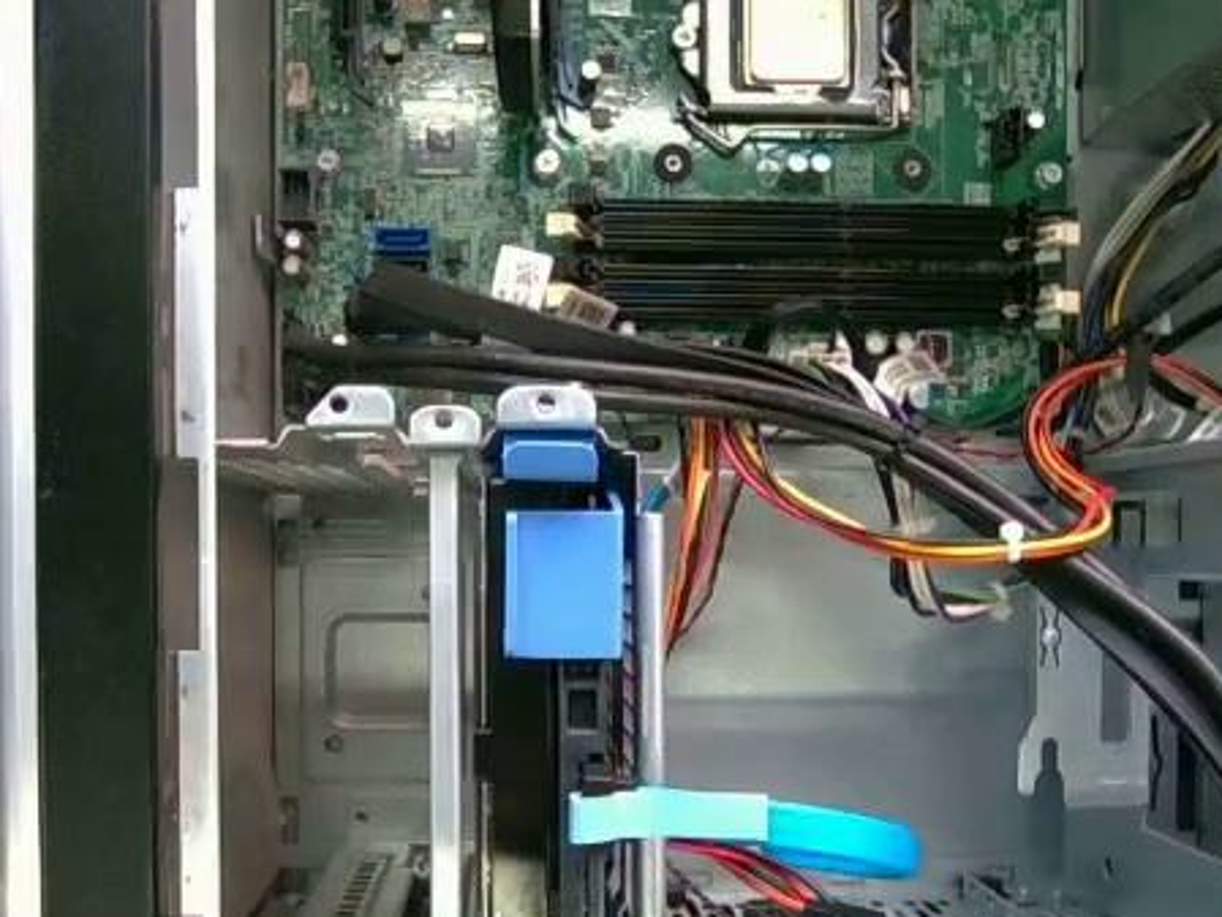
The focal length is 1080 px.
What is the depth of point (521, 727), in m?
0.20
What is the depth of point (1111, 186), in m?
0.35
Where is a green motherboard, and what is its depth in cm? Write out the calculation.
Pixel: (401, 134)
Edges: (278, 119), (1068, 119)
Span in the image = 1068 − 278 = 790 px
Physical span ≈ 24.6 cm
Distance = focal length × physical span / span in the image = 1080 × 24.6 / 790 = 33.6 cm
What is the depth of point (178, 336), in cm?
17.6
